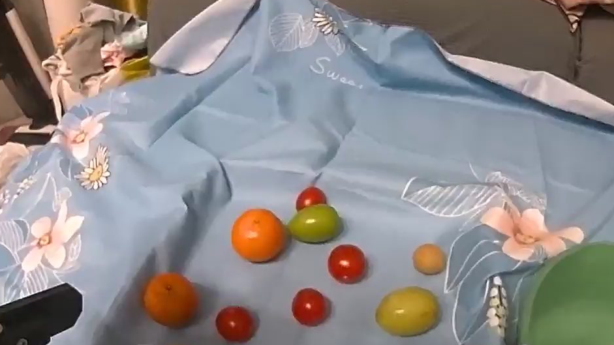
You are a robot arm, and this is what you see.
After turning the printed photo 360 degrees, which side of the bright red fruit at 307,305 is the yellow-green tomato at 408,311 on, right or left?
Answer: Right.
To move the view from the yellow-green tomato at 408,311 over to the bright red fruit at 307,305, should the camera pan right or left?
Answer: Left.
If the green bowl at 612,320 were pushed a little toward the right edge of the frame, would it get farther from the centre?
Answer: Yes.
